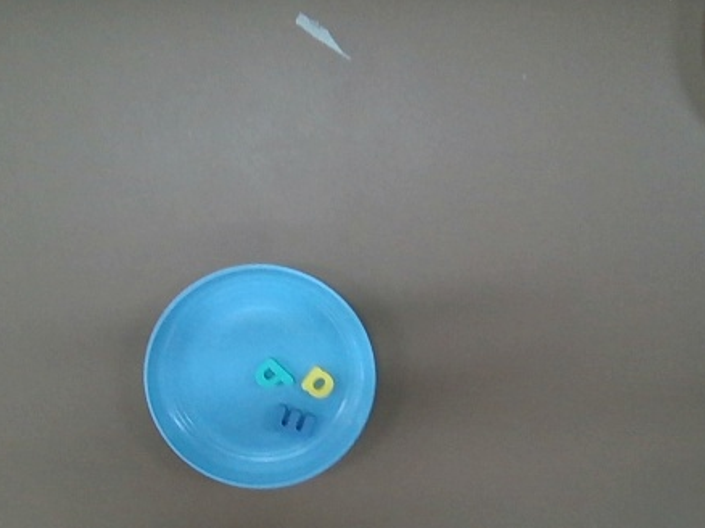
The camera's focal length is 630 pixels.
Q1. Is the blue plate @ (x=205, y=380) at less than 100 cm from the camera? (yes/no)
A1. Yes.

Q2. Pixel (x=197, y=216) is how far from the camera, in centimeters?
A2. 53.3 cm.

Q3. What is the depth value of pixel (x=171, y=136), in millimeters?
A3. 526 mm.

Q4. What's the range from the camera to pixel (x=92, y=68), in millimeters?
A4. 516 mm.

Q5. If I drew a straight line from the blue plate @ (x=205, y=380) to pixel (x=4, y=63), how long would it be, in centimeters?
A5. 31.1 cm.

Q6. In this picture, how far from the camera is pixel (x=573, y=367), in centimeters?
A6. 57.4 cm.

